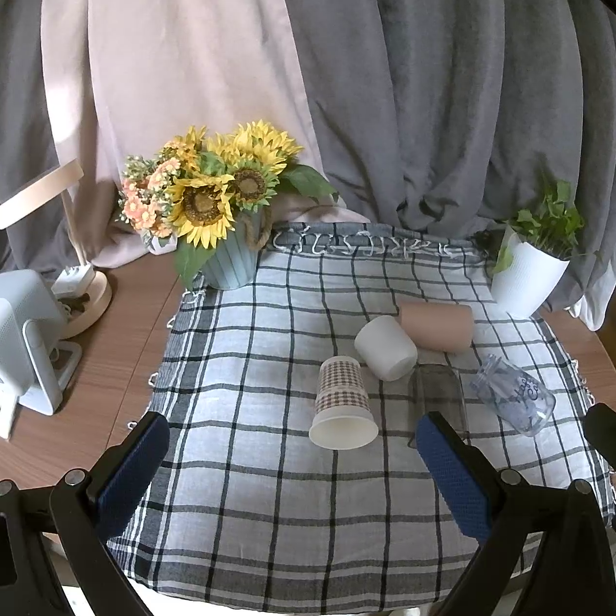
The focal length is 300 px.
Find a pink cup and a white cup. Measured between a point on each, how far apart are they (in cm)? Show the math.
Pink cup: pixel (436, 326), depth ~ 37.8 cm
White cup: pixel (384, 347), depth ~ 35.4 cm
Offset in the image plane ~ 8.9 cm
Depth offset = 37.8 - 35.4 = 2.4 cm
Total distance = sqrt(offset in the image plane**2 + depth offset**2) = sqrt(8.9**2 + 2.4**2) = 9.2 cm
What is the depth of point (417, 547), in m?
0.234
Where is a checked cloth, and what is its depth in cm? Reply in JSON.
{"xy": [246, 485], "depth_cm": 29.5}
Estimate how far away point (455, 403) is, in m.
0.351
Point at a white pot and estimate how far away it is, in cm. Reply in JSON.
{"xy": [530, 270], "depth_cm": 38.2}
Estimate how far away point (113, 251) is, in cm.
60.0
